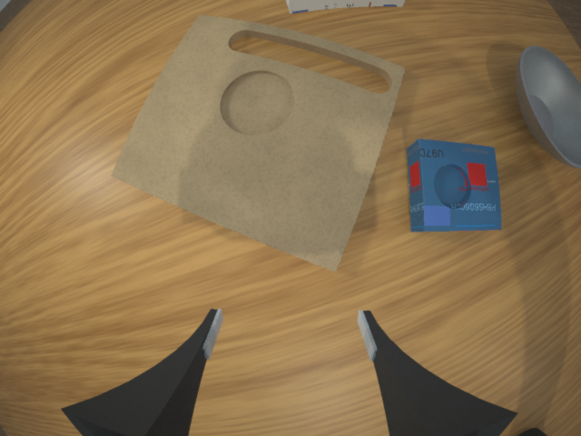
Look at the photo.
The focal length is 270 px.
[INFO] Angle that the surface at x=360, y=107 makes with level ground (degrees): 0°
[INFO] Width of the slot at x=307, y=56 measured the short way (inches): 1.0 inches
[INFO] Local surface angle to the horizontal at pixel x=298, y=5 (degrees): 90°
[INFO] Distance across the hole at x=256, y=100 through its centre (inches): 2.1 inches
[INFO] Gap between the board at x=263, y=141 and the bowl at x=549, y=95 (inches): 3.9 inches
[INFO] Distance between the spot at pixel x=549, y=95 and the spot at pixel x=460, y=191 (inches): 7.1 inches
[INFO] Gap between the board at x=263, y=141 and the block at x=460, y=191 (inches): 0.7 inches
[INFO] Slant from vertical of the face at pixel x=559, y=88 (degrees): 43°
